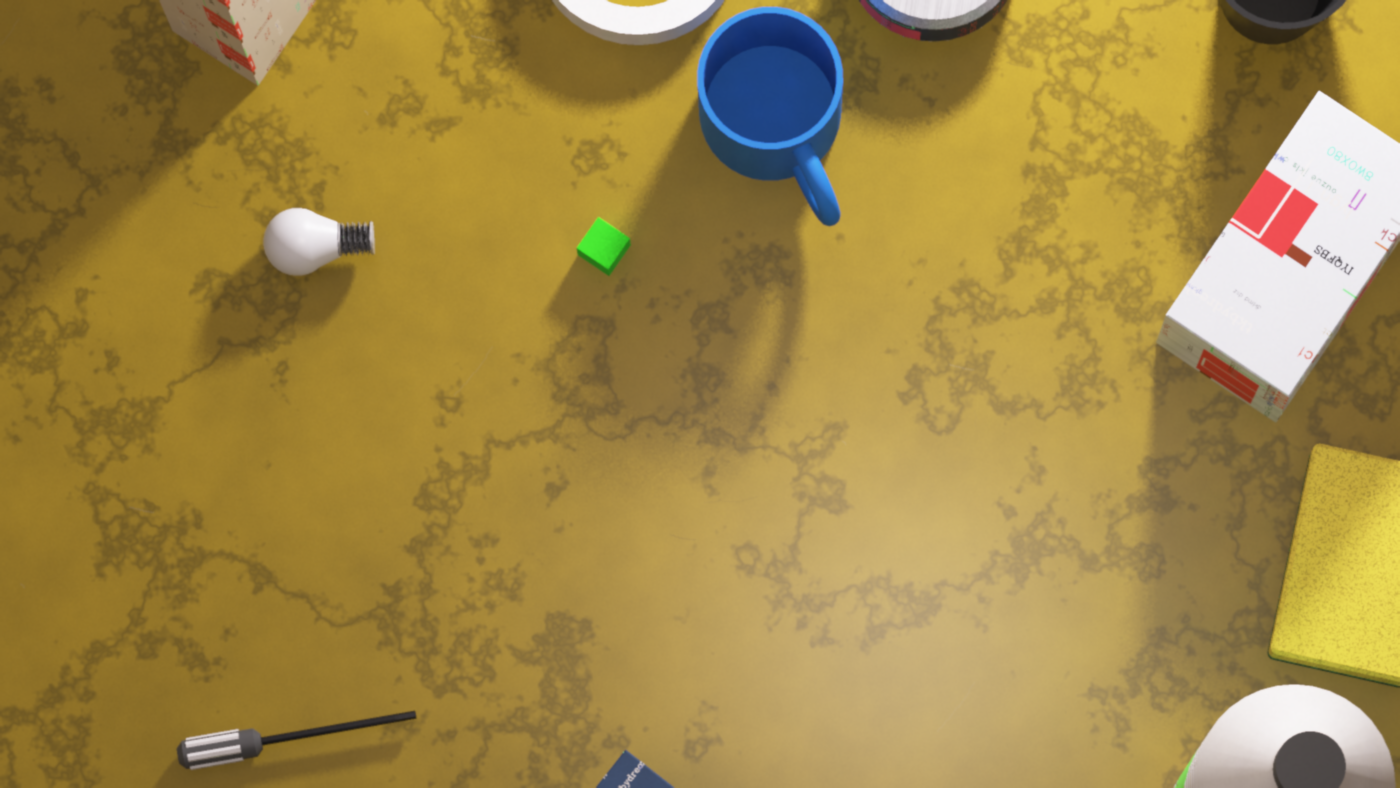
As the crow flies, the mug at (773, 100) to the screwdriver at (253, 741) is 0.4m.
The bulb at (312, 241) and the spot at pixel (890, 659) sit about 0.3m from each other.
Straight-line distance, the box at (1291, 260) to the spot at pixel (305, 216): 0.5m.
